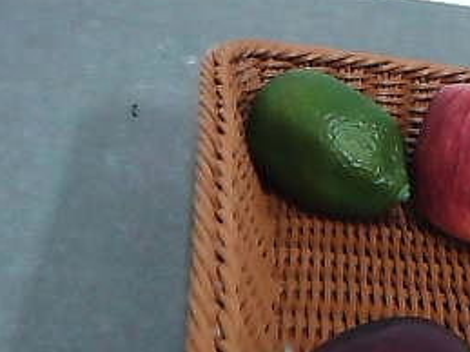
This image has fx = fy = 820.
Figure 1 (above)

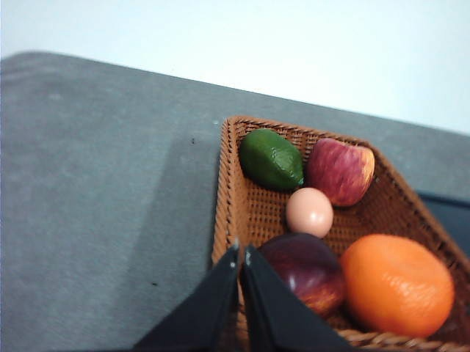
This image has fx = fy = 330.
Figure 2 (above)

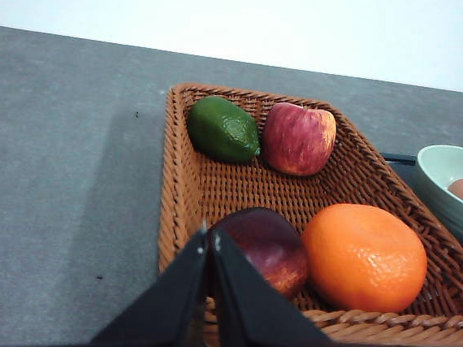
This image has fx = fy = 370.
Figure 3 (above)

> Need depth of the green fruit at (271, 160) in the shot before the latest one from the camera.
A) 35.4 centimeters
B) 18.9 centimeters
A
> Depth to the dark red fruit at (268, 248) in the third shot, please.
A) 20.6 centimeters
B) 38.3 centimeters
A
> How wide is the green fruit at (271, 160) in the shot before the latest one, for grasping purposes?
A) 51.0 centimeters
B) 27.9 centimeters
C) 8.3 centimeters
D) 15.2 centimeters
C
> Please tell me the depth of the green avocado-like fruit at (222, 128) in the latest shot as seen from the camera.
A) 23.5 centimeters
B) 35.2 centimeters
B
